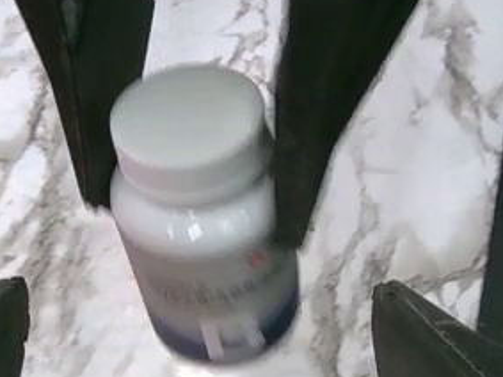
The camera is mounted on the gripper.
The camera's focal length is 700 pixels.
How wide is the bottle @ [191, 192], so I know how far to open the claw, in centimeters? 4.1
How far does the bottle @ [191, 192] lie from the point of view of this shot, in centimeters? 16.9
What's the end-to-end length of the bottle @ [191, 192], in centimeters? 9.0
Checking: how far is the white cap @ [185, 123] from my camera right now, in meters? 0.175
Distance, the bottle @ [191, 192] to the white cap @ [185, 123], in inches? 0.7
